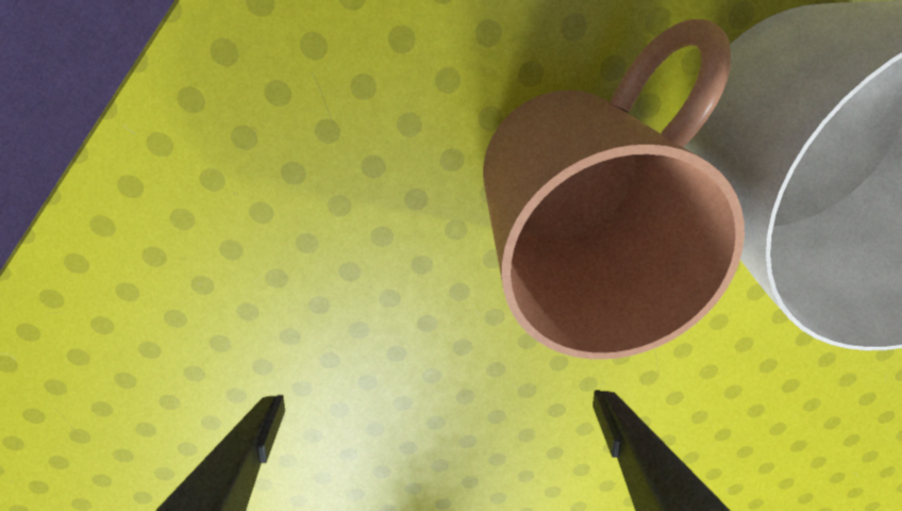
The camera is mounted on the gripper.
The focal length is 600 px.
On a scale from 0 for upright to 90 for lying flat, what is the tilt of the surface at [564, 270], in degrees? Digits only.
4
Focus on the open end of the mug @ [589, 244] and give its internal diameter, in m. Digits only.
0.086
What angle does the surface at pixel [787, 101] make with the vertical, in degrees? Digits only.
4
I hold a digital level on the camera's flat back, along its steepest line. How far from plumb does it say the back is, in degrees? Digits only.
60
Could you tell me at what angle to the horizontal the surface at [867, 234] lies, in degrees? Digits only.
83
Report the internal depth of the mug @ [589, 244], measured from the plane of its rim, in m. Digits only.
0.090
